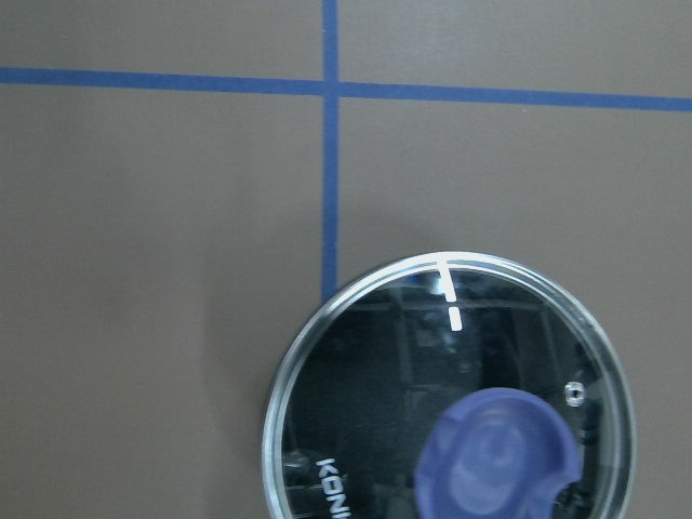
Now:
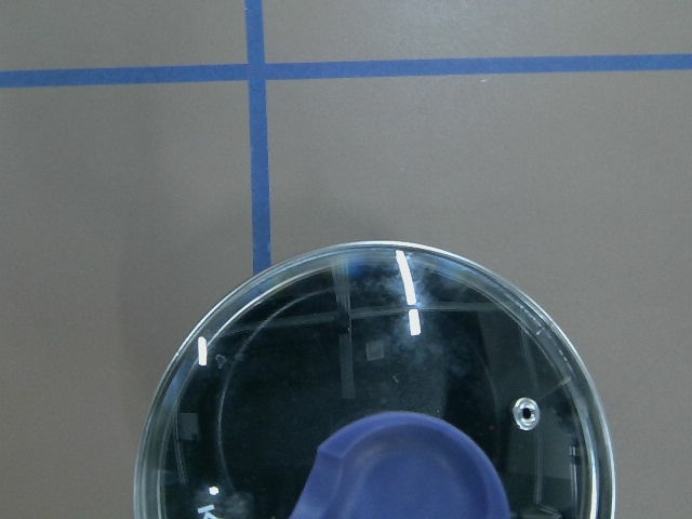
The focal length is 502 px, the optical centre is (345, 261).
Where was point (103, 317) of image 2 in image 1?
[188, 299]
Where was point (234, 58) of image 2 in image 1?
[311, 75]
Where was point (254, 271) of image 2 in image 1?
[322, 266]
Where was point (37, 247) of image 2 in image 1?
[130, 234]
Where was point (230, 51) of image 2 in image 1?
[308, 68]
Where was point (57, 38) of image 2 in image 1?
[152, 45]
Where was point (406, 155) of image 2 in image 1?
[456, 171]
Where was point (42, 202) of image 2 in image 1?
[135, 194]
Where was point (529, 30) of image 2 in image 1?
[564, 69]
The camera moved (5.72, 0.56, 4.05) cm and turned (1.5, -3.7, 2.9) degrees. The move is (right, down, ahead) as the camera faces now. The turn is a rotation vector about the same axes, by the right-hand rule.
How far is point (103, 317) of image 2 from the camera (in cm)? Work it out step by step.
Match in image 1: (188, 299)
Lens distortion: small
Without the rotation = (188, 299) rotated by (-1.5, 3.7, -2.9) degrees = (225, 318)
Shift in x = 225 - 103 = 122 px
Pixels from centre = 225 - 345 = -120 px
Depth = (focal length * move right - pixels from centre * move ahead) / shift = (502 * 5.72 - (-120) * 4.05) / 122 = (2871.44 - (-486)) / 122 = 3357.44 / 122 = 27.5 cm
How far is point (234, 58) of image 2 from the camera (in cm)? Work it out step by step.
Match in image 1: (311, 75)
Lens distortion: small
Without the rotation = (311, 75) rotated by (-1.5, 3.7, -2.9) degrees = (335, 91)
Shift in x = 335 - 234 = 101 px
Pixels from centre = 335 - 345 = -10 px
Depth = (focal length * move right - pixels from centre * move ahead) / shift = (502 * 5.72 - (-10) * 4.05) / 101 = (2871.44 - (-40.5)) / 101 = 2911.94 / 101 = 28.8 cm
